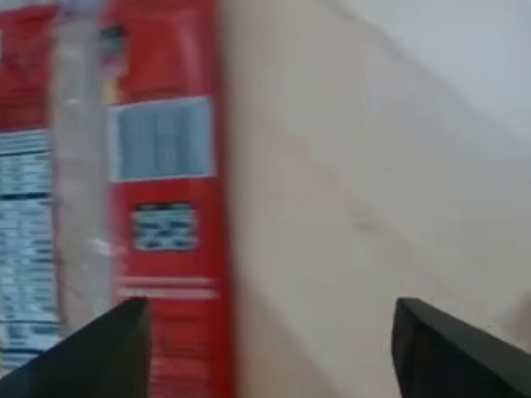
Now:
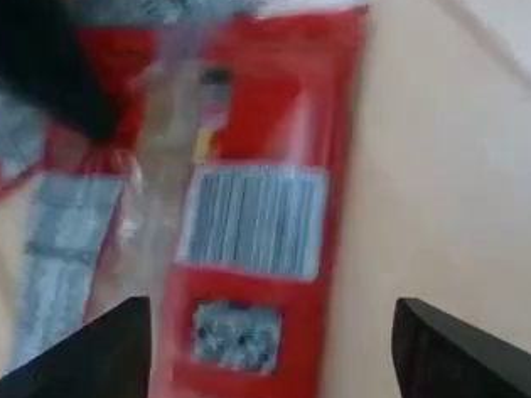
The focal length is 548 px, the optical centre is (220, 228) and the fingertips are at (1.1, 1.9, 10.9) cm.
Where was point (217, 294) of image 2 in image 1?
[146, 200]
